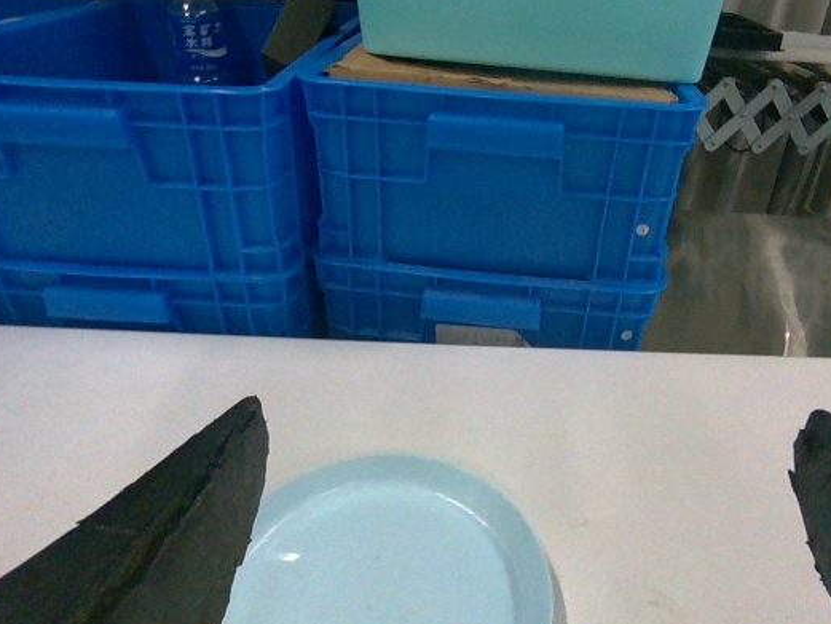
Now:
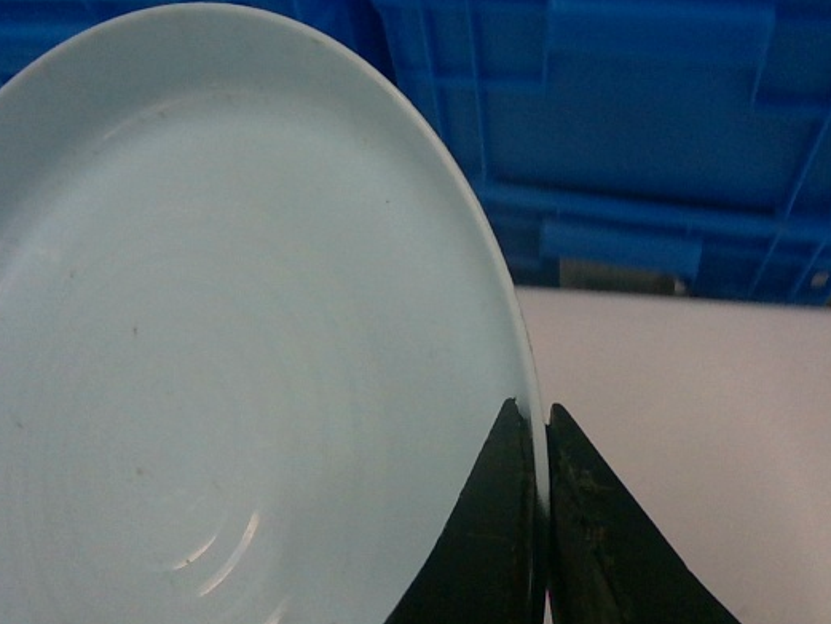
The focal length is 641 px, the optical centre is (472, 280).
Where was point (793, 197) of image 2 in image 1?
[596, 261]
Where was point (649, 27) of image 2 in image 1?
[491, 133]
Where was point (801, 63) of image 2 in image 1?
[584, 162]
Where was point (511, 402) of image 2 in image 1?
on the gripper
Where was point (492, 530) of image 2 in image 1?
on the gripper
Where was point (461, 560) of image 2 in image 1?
on the gripper
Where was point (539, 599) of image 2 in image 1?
on the gripper
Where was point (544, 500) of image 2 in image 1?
on the gripper
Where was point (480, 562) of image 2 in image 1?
on the gripper
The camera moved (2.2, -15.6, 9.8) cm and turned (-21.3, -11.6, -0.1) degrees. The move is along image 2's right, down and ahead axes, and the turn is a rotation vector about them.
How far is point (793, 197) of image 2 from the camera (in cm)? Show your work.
In image 1: (596, 261)
Lens distortion: small
With the camera's turn undone = (596, 261) rotated by (21.3, 11.6, 0.1) degrees = (758, -3)
Disparity in y = -3 - 197 = -200 px
Pixels from centre = -3 - 280 = -283 px
Depth = (focal length * move down - pixels from centre * move ahead) / disparity = (641 * (-15.6) - (-283) * 9.8) / (-200) = (-9999.6 - (-2773.4)) / (-200) = -7226.2 / (-200) = 36.1 cm
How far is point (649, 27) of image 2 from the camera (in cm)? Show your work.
In image 1: (491, 133)
Lens distortion: small
With the camera's turn undone = (491, 133) rotated by (21.3, 11.6, 0.1) degrees = (642, -166)
Disparity in y = -166 - 27 = -193 px
Pixels from centre = -166 - 280 = -446 px
Depth = (focal length * move down - pixels from centre * move ahead) / disparity = (641 * (-15.6) - (-446) * 9.8) / (-193) = (-9999.6 - (-4370.8)) / (-193) = -5628.8 / (-193) = 29.2 cm
